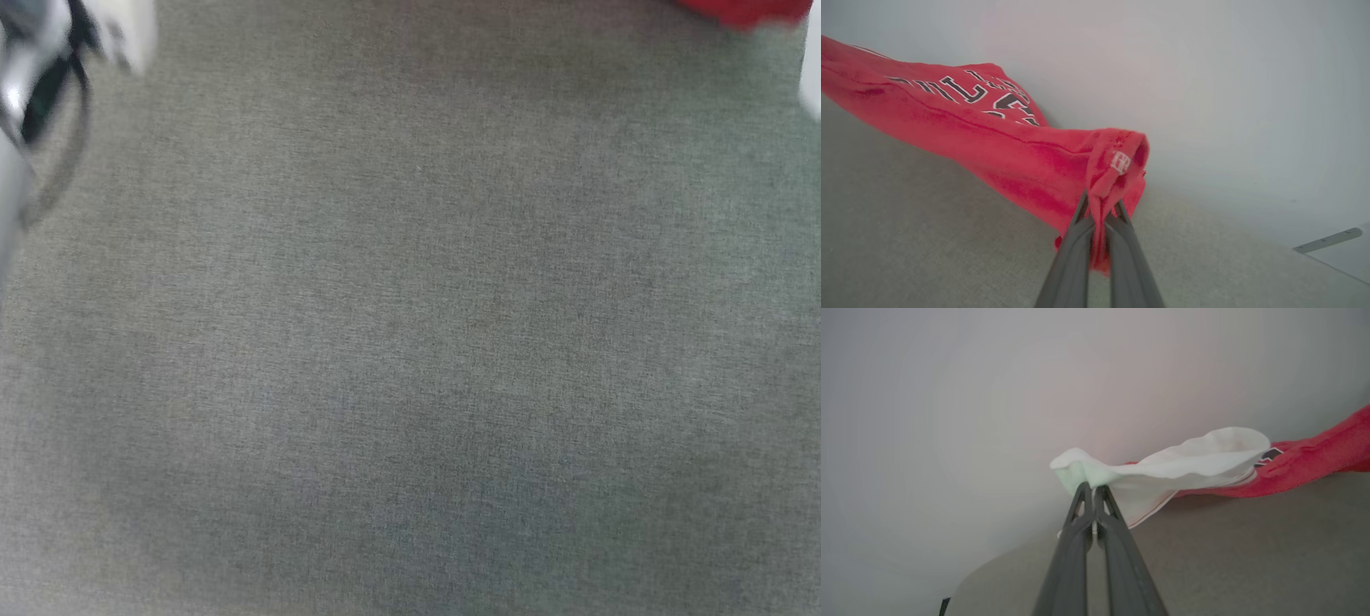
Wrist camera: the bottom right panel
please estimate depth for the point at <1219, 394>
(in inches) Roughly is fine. about 14 inches
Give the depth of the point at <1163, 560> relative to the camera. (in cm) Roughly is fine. about 28 centimeters
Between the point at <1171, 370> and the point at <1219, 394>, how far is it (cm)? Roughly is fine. about 10 centimeters
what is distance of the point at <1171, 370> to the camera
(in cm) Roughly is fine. about 31 centimeters
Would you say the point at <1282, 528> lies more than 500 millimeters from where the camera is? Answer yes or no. no
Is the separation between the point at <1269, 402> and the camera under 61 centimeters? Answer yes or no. yes
